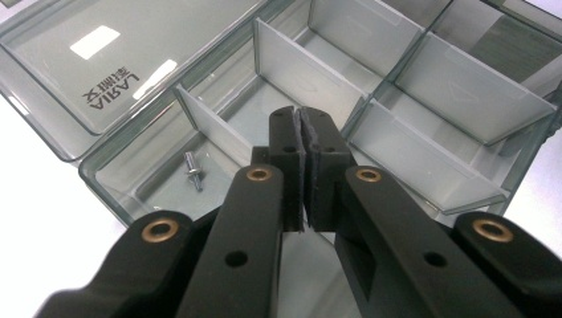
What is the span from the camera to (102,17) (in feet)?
0.585

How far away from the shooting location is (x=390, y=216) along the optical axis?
0.065m

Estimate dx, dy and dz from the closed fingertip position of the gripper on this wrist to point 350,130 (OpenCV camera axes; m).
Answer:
(0.030, -0.010, 0.035)

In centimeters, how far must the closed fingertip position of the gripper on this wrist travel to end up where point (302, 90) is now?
5.2

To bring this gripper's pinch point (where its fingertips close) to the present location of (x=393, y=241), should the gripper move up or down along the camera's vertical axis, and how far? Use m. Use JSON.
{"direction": "down", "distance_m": 0.021}

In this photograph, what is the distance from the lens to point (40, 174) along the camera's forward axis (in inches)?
5.64

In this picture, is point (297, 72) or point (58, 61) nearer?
point (297, 72)

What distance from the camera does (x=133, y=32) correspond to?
175 millimetres

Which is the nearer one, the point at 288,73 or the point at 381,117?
the point at 381,117

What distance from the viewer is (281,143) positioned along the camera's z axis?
0.310ft

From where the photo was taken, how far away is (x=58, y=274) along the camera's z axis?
0.128m

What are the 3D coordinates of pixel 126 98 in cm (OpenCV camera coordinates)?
(-7.4, -2.9, 13.8)

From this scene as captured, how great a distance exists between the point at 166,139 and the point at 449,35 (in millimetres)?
178

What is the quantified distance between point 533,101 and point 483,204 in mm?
52

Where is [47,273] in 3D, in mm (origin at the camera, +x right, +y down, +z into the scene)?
(-105, 51, 128)

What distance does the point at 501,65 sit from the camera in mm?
167

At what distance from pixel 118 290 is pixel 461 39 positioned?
8.13 inches

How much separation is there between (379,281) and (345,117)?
9.1 cm

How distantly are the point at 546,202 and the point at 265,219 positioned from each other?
16.6cm

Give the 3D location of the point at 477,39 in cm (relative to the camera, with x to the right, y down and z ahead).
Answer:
(11.4, -7.0, 16.5)

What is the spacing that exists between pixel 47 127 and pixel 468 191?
0.626 ft

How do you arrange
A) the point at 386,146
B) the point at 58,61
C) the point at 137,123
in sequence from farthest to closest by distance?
the point at 58,61
the point at 386,146
the point at 137,123

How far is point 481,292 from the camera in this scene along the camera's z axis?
1.88 inches

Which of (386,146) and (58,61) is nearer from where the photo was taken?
(386,146)

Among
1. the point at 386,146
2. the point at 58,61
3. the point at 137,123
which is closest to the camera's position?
the point at 137,123

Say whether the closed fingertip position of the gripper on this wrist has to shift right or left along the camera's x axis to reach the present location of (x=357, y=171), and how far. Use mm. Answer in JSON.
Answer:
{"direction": "right", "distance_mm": 17}

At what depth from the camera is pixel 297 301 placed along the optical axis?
0.421ft
